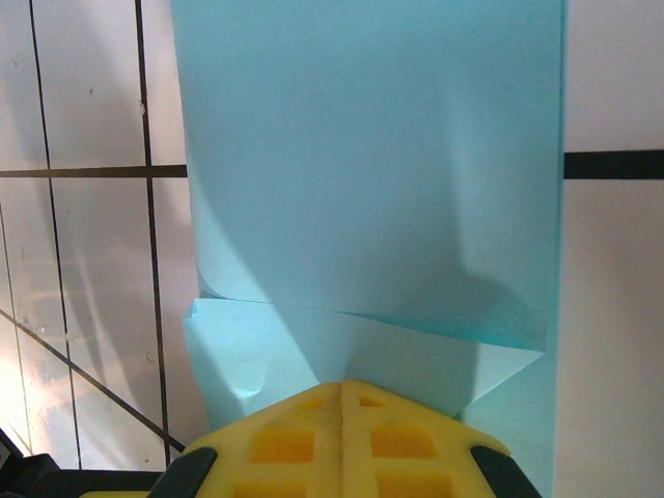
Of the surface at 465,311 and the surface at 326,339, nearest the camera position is the surface at 465,311.
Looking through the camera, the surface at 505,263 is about 6.8 centimetres away.
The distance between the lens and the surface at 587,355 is 6.3 centimetres.
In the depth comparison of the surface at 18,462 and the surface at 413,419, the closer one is the surface at 413,419.
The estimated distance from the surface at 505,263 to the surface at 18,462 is 17.1 centimetres.
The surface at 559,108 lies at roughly 6.1 centimetres from the camera.
